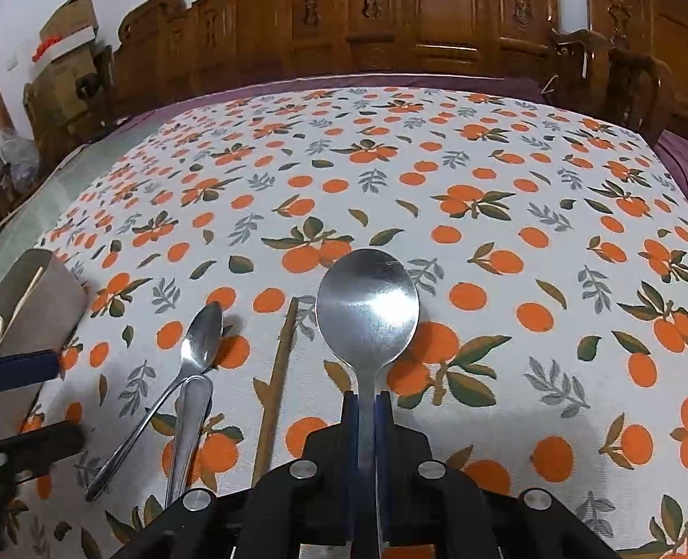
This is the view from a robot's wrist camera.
Q: Any idea how far the point at (204, 218) is from the point at (304, 363)? Answer in mm.
A: About 180 millimeters, straight-line.
Q: Give me the range from the camera to the point at (304, 363). Answer in mm.
A: Depth: 165 millimeters.
Q: What's the distance from my viewpoint to the point at (188, 347)? Answer in mm.
A: It's roughly 173 millimeters from the lens.
Q: What is the distance between the camera and the point at (256, 334)? Answer in mm.
A: Close to 182 millimeters.
Q: Who's farther from the camera here, the point at (188, 396) or the point at (363, 325)?
A: The point at (188, 396) is further.
